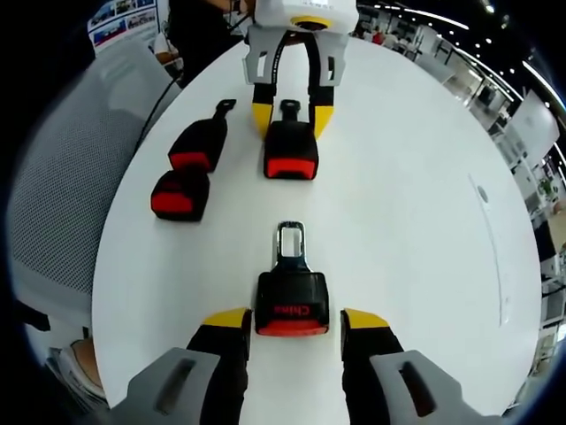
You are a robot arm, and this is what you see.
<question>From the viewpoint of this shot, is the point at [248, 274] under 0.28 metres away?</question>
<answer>Yes</answer>
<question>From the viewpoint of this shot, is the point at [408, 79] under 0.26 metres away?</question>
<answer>No</answer>
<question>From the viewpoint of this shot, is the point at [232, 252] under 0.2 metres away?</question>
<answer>Yes</answer>
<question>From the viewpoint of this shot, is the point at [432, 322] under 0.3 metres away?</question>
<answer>Yes</answer>
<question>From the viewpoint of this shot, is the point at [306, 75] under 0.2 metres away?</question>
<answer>No</answer>
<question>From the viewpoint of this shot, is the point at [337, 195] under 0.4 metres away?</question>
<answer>Yes</answer>
